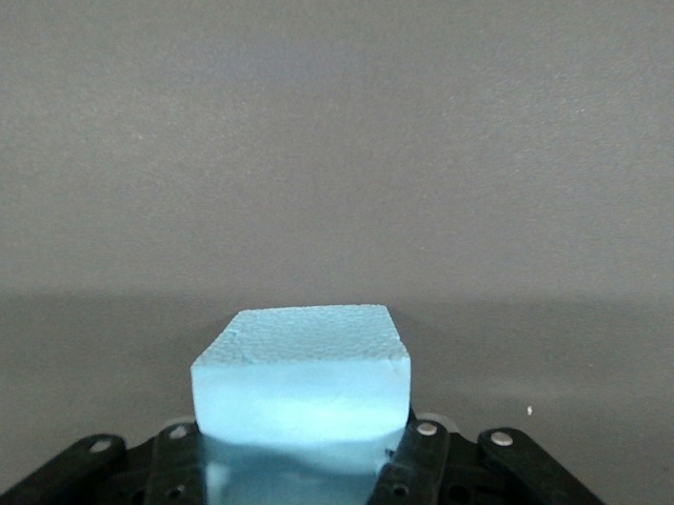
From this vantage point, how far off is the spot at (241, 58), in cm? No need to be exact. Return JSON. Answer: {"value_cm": 16}
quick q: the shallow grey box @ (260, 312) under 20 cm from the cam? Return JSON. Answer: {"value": null}
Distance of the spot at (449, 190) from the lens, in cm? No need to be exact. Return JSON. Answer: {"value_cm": 16}
